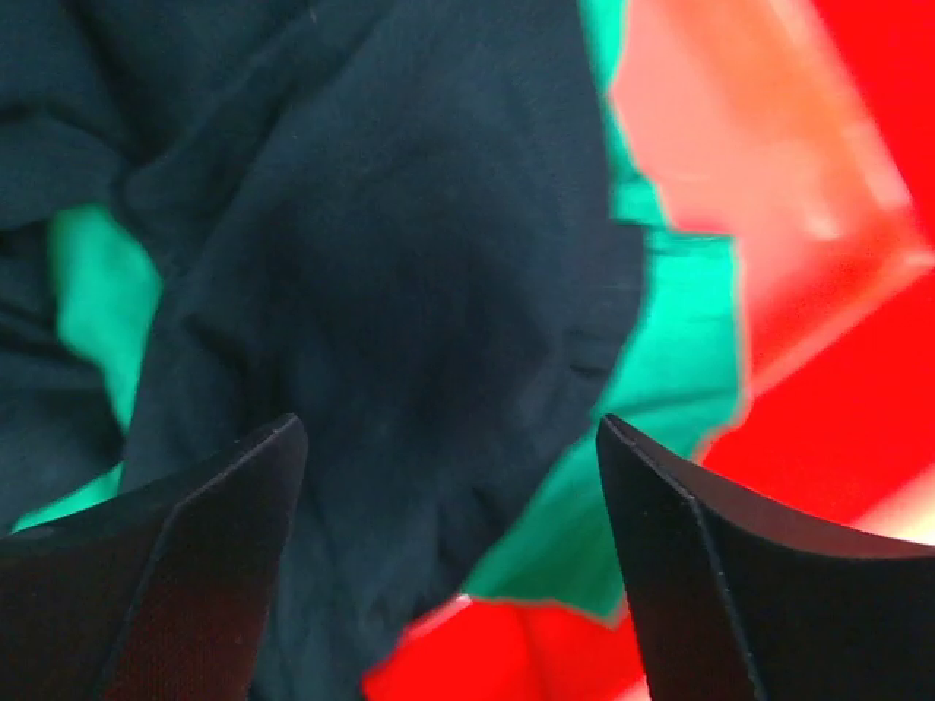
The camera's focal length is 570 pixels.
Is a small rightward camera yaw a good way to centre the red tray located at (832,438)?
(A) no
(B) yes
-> (B) yes
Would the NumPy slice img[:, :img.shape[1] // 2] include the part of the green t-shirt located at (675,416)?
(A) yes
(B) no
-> (B) no
